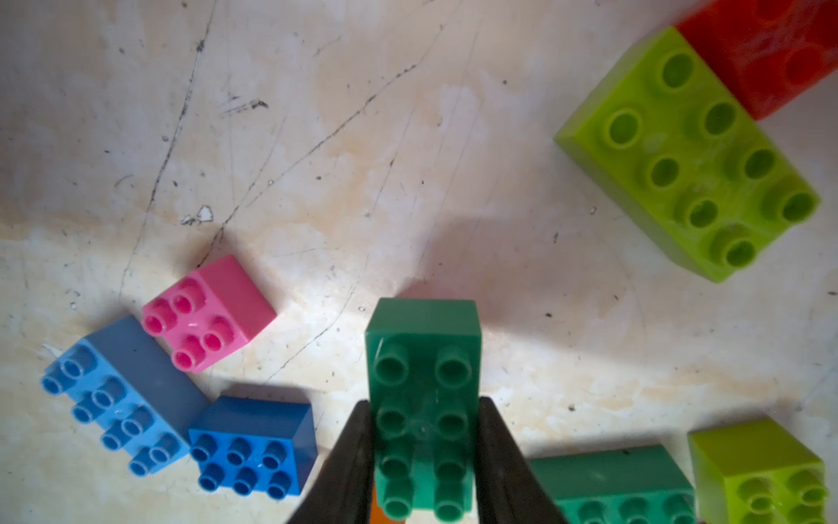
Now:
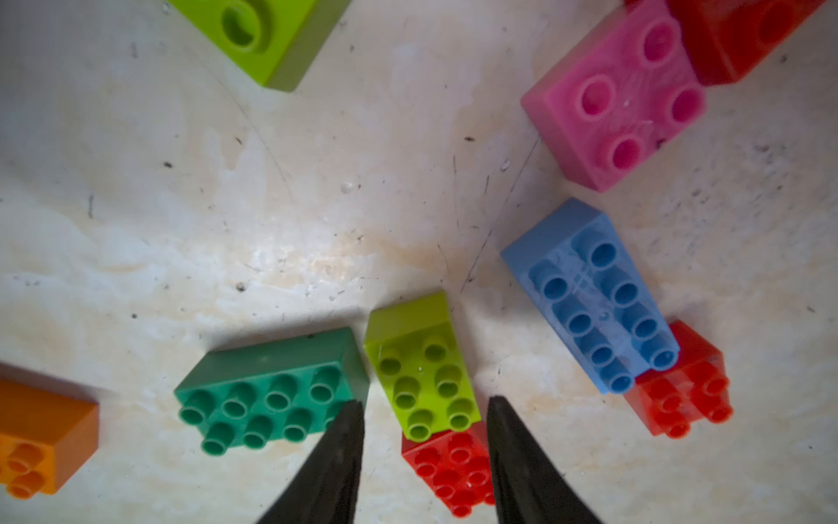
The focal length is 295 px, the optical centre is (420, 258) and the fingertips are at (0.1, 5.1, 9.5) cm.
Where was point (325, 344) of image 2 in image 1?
[650, 463]
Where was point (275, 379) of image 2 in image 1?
[626, 501]
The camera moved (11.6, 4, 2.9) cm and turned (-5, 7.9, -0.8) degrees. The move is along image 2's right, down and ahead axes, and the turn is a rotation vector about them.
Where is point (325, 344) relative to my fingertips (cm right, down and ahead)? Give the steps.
Match in image 1: (650, 463)
Lens distortion: small
With the camera's turn undone = (650, 463) rotated by (5, -7.9, 0.8) degrees = (579, 414)
Parallax in x = 579 − 325 = 254 px
Pixels from centre = 579 − 420 = 159 px
Depth = (focal length × move right − pixels from centre × move ahead) ÷ parallax = (295 × 11.6 − 159 × 2.9) ÷ 254 = (3422 − 461.1) ÷ 254 = 2960.9 ÷ 254 = 11.7 cm
Right of the camera ≈ -3.8 cm
Down from the camera ≈ 3.2 cm
Offset = (right, down, depth) − fingertips = (-3.8, 3.2, 11.7) − (0.1, 5.1, 9.5) = (-3.9, -1.9, 2.2) cm
Between the fingers? no
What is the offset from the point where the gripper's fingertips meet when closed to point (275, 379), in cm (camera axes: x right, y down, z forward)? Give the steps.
Match in image 1: (626, 501)
Lens distortion: small
With the camera's turn undone = (626, 501) rotated by (5, -7.9, 0.8) degrees = (558, 447)
Parallax in x = 558 − 275 = 283 px
Pixels from centre = 558 − 420 = 138 px
Depth = (focal length × move right − pixels from centre × move ahead) ÷ parallax = (295 × 11.6 − 138 × 2.9) ÷ 283 = (3422 − 400.2) ÷ 283 = 3021.8 ÷ 283 = 10.7 cm
Right of the camera ≈ -5.3 cm
Down from the camera ≈ 4.1 cm
Offset = (right, down, depth) − fingertips = (-5.3, 4.1, 10.7) − (0.1, 5.1, 9.5) = (-5.4, -1.0, 1.2) cm
Between the fingers? no
